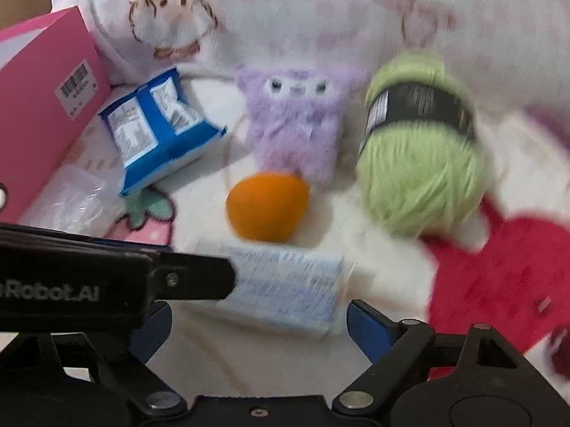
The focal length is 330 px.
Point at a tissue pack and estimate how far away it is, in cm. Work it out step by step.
Pixel: (287, 292)
Opposite edges: (253, 327), (268, 244)
Size in pixels = √((268 − 253)² + (327 − 244)²) = 84 px
True size ≈ 4.4 cm
Distance from the camera = focal length × true size / size in pixels = 330 × 4.4 / 84 = 17.3 cm
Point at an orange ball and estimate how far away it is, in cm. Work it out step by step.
Pixel: (268, 206)
Opposite edges: (225, 205), (307, 207)
Size in pixels = √((307 − 225)² + (207 − 205)²) = 82 px
True size ≈ 4.8 cm
Distance from the camera = focal length × true size / size in pixels = 330 × 4.8 / 82 = 19.3 cm
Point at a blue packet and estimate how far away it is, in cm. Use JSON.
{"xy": [160, 134], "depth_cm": 22.0}
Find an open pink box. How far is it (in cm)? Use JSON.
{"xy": [10, 111], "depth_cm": 18.9}
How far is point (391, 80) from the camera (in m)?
0.180
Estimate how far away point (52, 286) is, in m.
0.064
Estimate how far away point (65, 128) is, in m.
0.255
